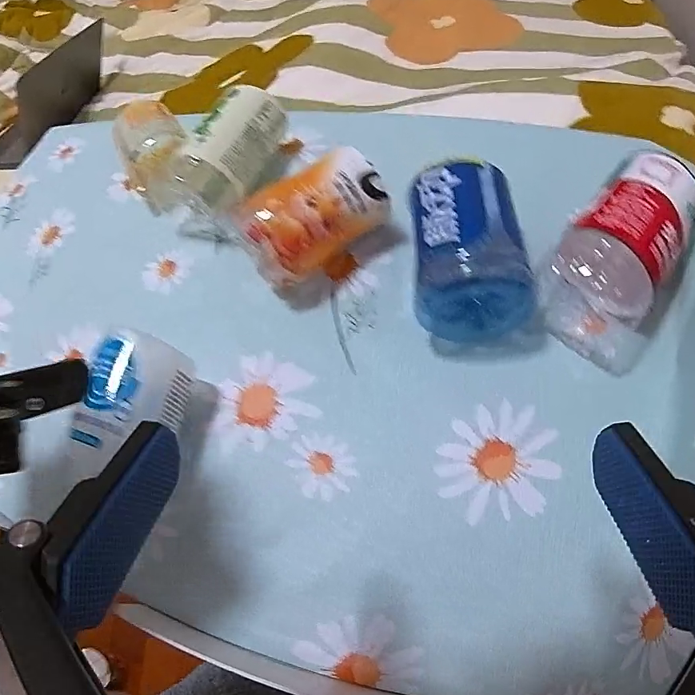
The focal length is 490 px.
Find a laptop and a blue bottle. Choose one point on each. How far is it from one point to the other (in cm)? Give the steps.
Laptop: at (54, 91), depth ≈ 76.7 cm
Blue bottle: at (477, 289), depth ≈ 24.0 cm
Gap in the image plane ≈ 80.7 cm
Depth gap = 76.7 − 24.0 = 52.7 cm
Distance = √(gap in the image plane² + depth gap²) = √(80.7² + 52.7²) = 96.4 cm
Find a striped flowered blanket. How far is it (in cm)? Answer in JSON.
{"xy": [423, 26], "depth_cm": 81.8}
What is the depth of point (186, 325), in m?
0.307
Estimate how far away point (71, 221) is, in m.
0.384
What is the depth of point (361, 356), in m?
0.281
